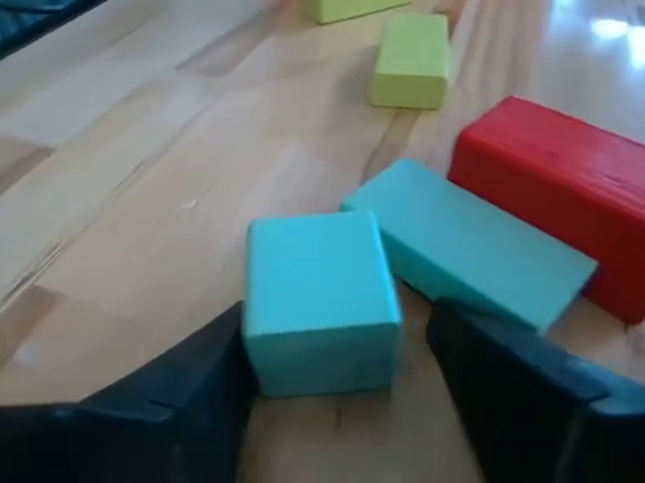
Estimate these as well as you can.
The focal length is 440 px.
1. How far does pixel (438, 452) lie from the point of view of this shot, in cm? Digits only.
8.6
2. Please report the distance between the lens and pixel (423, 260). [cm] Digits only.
9.7
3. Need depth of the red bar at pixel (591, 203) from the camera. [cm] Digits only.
9.3
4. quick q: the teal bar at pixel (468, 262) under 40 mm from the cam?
No.
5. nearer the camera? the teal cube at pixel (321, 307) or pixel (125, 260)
teal cube at pixel (321, 307)
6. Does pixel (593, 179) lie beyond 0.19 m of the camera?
No.
